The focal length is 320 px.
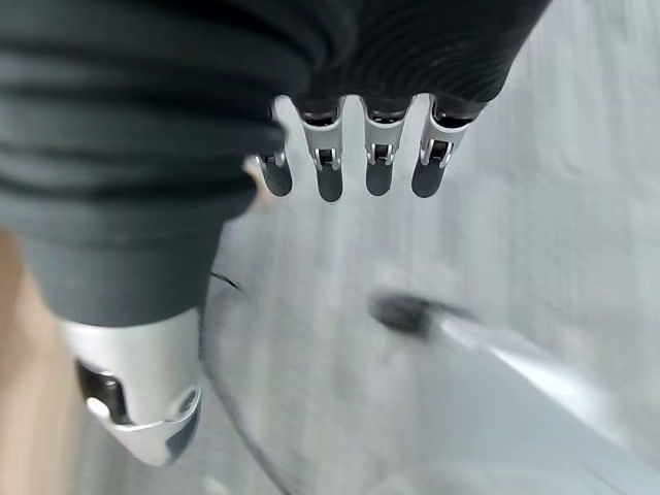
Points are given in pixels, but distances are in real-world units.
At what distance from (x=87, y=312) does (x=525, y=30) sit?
0.110 meters

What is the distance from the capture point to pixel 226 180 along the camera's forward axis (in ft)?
0.208

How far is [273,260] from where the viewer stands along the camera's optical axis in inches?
26.14

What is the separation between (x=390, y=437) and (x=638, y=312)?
1.456 ft

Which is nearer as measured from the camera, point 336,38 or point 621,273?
point 336,38

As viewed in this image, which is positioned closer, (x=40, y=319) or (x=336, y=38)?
(x=336, y=38)

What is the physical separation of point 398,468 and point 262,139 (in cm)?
60.5

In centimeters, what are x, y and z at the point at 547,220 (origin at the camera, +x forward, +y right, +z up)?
(57.3, 40.7, 7.5)

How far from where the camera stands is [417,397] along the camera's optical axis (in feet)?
1.802

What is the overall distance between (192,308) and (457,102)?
9.8 centimetres

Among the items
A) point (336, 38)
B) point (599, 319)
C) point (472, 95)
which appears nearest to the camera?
point (336, 38)

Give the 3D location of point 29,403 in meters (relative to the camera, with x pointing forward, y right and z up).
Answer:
(0.632, -0.557, -0.275)

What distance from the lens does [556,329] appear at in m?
0.532

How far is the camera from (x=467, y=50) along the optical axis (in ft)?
0.233

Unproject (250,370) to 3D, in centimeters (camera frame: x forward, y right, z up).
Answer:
(62.2, -12.3, -20.6)

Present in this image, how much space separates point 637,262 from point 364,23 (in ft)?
2.301

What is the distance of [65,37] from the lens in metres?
0.042

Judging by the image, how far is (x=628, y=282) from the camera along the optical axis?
1.728ft

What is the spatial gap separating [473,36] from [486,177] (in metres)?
0.623

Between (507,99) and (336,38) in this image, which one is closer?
(336,38)

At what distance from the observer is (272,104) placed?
68mm

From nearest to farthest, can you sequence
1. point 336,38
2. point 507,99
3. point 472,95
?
1. point 336,38
2. point 472,95
3. point 507,99

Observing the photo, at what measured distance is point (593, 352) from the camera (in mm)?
515
